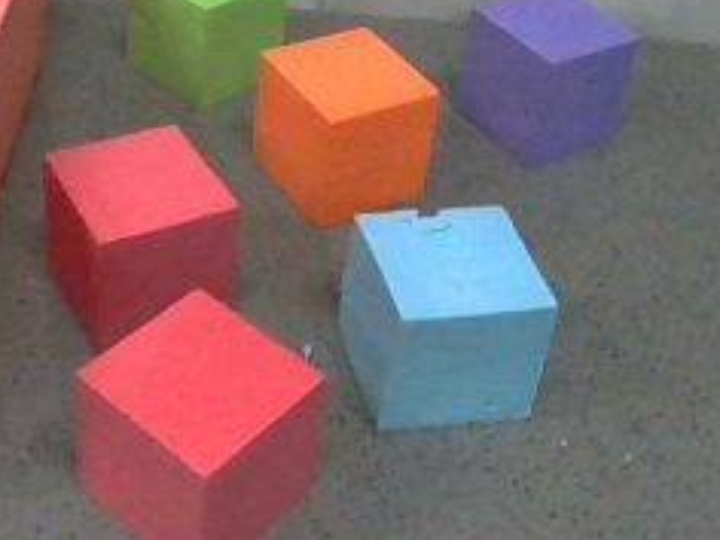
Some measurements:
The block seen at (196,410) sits 388 mm from the camera.
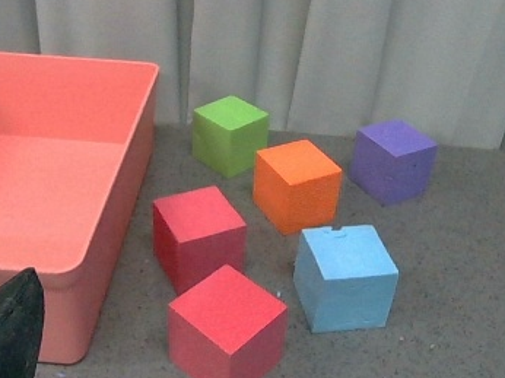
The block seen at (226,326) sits 386 mm from the camera.
